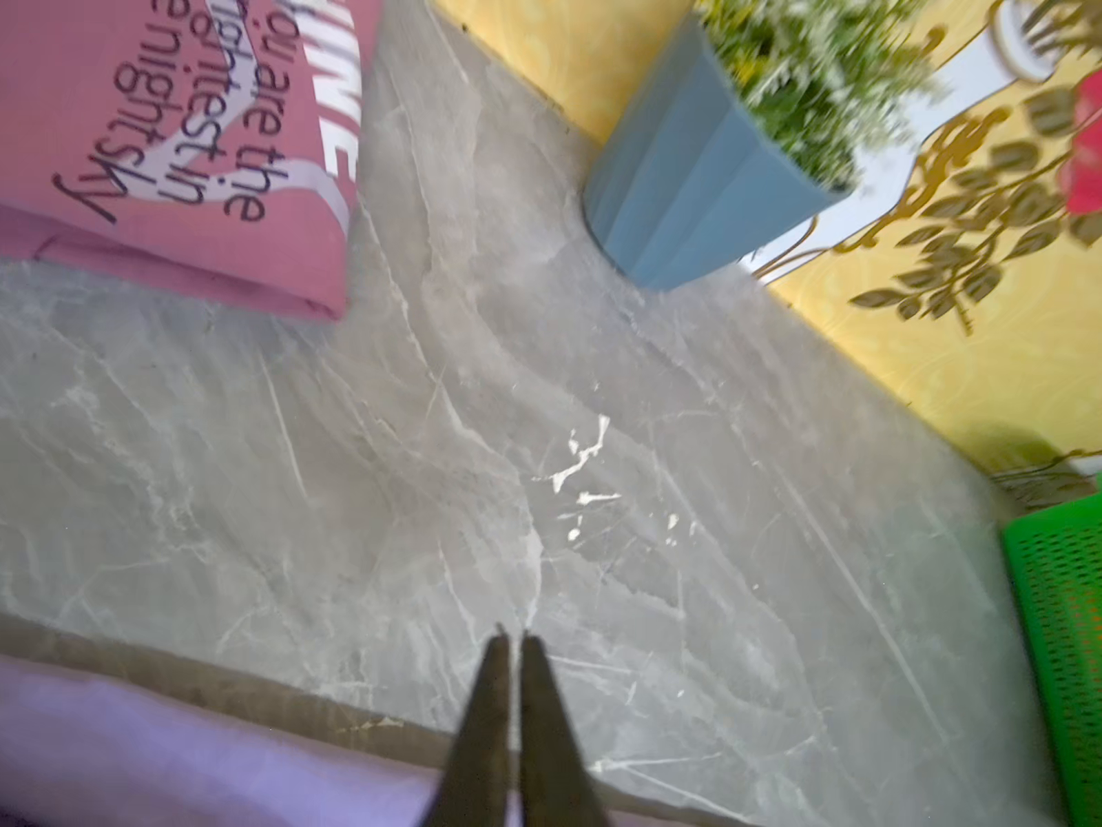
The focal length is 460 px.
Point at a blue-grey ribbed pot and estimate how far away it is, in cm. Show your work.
Pixel: (693, 187)
Endpoints: (599, 244), (750, 117)
Size in the image = √((750 - 599)² + (244 - 117)²) = 197 px
Physical size ≈ 11.4 cm
Depth = focal length × physical size / size in the image = 460 × 11.4 / 197 = 26.6 cm
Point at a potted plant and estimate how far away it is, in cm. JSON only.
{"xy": [775, 87], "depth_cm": 23.0}
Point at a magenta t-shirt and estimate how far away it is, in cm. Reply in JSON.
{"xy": [138, 139], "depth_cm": 17.0}
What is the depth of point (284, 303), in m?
0.203
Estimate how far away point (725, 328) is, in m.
0.383
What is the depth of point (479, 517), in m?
0.222
